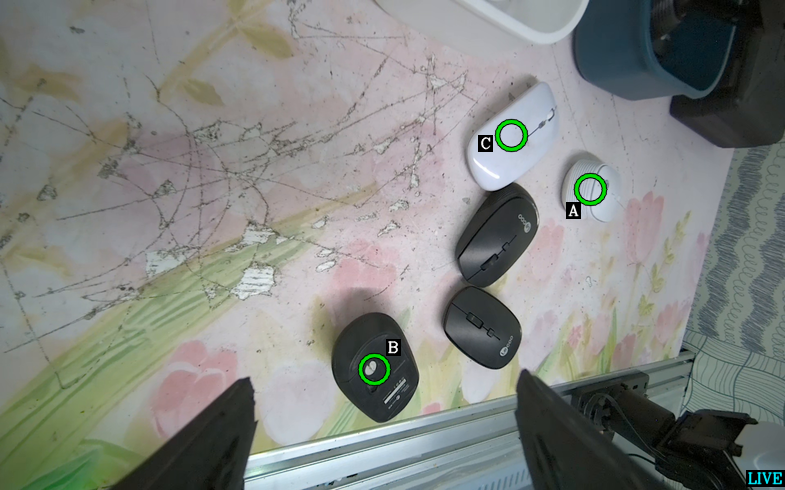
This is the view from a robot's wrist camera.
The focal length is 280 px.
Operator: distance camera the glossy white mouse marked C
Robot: The depth of the glossy white mouse marked C is 23.3 centimeters.
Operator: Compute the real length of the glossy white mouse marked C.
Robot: The longest visible dimension of the glossy white mouse marked C is 10.2 centimeters.
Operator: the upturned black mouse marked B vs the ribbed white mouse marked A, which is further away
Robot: Of the upturned black mouse marked B and the ribbed white mouse marked A, the one with the larger depth is the ribbed white mouse.
